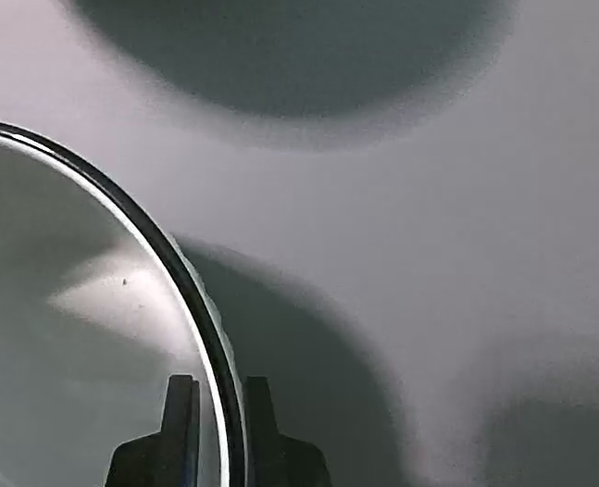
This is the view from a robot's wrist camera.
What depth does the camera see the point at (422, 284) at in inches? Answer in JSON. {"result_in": 5.5}
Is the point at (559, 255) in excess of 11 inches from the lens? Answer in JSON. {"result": false}
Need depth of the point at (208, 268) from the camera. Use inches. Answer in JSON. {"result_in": 5.6}
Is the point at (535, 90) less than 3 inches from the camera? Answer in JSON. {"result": false}
